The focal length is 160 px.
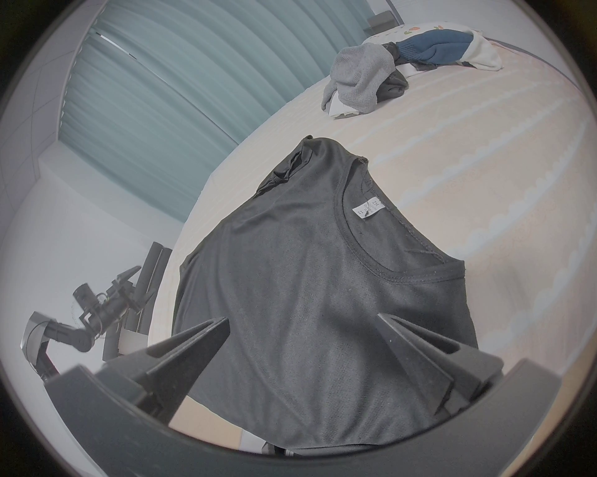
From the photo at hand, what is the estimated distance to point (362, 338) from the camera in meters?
0.117

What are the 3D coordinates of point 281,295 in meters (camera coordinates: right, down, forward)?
(-0.020, 0.069, 0.190)

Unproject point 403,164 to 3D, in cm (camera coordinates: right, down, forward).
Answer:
(13.2, -9.3, 16.8)

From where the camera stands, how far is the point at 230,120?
1.183 metres

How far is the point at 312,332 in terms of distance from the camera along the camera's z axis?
0.478ft

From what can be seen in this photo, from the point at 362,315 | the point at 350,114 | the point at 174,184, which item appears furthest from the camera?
the point at 174,184

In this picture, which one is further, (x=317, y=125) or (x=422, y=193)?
(x=317, y=125)

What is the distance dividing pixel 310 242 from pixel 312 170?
133 millimetres

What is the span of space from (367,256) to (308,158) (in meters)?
0.229

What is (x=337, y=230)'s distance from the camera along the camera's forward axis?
183 mm

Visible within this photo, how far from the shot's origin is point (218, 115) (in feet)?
3.692

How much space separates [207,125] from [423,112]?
1682 millimetres

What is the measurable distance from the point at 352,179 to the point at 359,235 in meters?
0.084

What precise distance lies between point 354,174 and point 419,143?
0.103 metres

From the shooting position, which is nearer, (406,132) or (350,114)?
(406,132)

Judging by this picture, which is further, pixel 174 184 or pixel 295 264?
pixel 174 184

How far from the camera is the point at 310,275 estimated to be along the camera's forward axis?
0.179 m

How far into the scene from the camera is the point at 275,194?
306 millimetres

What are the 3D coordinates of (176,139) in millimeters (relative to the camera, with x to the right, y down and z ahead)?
(-1236, -1009, 1226)

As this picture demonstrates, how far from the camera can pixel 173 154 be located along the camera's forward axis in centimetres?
135.4

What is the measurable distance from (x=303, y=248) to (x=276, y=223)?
0.081 m

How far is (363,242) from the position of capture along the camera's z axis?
157 mm

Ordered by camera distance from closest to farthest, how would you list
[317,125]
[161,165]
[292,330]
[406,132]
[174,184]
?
[292,330] < [406,132] < [317,125] < [161,165] < [174,184]
